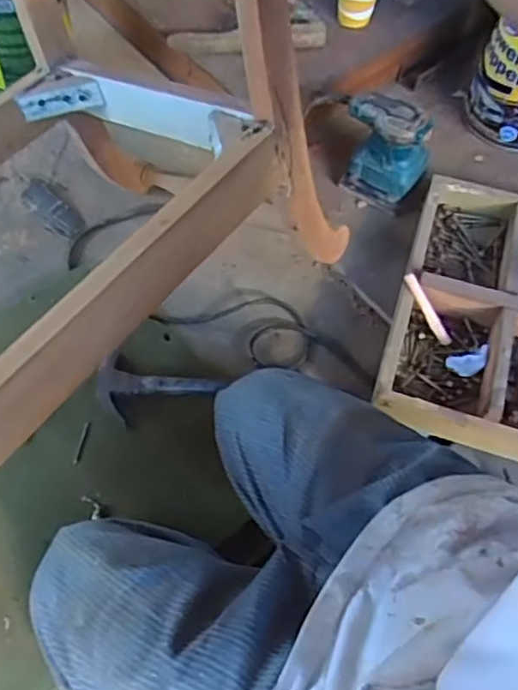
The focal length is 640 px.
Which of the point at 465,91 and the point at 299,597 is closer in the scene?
the point at 299,597

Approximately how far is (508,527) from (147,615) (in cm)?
29.2

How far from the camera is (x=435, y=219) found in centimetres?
93.9

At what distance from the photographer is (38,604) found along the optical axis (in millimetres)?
582

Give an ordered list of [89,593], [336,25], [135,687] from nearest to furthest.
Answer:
[135,687]
[89,593]
[336,25]

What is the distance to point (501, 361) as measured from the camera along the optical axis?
0.770 meters

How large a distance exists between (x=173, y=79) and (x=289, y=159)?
1.738ft

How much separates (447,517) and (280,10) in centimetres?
44.7

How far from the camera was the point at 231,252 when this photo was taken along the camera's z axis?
2.996 feet

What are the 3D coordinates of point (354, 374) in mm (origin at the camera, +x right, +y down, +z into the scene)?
(124, 37, 841)

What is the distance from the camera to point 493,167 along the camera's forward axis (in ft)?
3.475

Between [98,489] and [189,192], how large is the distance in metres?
0.372

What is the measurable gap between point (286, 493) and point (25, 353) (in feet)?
0.913

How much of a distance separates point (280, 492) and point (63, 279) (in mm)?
434

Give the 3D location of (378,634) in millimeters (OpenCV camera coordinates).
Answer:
(85, 207, 470)

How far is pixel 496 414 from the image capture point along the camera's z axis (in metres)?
0.735

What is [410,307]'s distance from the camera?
829 mm

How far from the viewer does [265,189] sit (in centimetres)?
62.3

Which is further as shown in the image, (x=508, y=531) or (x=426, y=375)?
(x=426, y=375)

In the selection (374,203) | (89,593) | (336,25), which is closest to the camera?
(89,593)

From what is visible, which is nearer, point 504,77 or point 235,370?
point 235,370

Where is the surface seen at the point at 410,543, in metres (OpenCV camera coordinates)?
(0.121, 0.158, 0.522)

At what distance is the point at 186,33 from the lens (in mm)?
975
